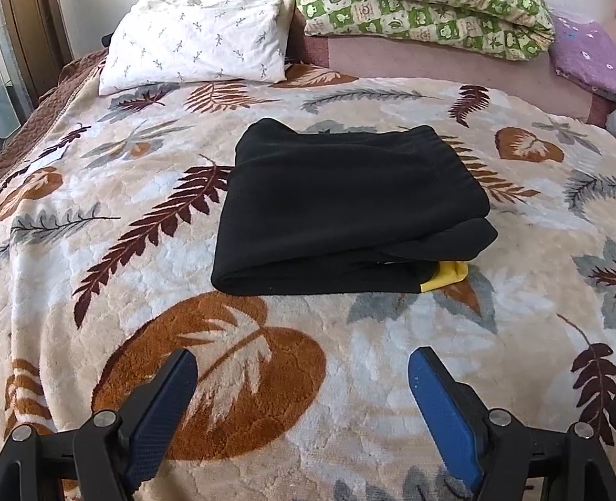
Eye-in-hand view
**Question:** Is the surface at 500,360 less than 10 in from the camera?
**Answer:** Yes

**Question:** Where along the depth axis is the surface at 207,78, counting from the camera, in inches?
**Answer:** 20.0

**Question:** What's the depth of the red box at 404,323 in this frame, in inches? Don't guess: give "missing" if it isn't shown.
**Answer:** missing

